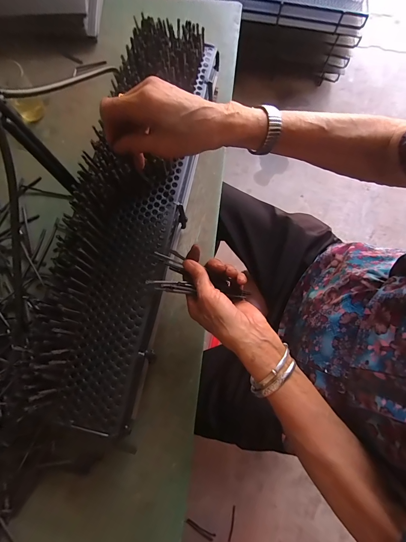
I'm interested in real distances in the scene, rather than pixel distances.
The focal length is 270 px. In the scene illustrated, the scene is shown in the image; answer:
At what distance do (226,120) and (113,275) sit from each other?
23.2 centimetres

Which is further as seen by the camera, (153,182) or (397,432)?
(153,182)

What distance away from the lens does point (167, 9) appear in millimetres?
586

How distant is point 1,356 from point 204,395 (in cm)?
31.9

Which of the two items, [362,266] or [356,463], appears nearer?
[356,463]

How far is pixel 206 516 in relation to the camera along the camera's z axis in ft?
2.86

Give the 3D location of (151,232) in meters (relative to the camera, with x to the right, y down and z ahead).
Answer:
(-0.071, -0.053, 0.369)

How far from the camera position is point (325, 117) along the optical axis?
308 millimetres

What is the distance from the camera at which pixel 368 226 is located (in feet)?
3.78

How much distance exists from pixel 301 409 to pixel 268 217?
356 mm

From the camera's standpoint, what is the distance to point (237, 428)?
1.477 ft

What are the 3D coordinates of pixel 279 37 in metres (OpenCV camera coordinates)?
(0.319, -0.970, 1.113)

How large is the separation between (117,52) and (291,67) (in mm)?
1042

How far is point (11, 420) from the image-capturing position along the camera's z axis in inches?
14.13

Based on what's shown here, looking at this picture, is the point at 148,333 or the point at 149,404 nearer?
the point at 148,333

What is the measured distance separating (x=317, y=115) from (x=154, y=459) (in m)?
0.50

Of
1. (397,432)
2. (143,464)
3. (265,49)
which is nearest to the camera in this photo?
(397,432)

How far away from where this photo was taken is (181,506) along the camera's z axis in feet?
1.23

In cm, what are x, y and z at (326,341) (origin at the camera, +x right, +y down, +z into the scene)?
(16.3, 9.3, 35.4)

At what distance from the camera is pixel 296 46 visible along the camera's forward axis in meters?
1.15

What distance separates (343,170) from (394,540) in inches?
15.43

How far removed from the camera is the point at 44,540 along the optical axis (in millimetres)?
356

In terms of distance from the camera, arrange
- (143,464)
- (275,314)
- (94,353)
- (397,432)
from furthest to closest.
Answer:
1. (275,314)
2. (143,464)
3. (94,353)
4. (397,432)
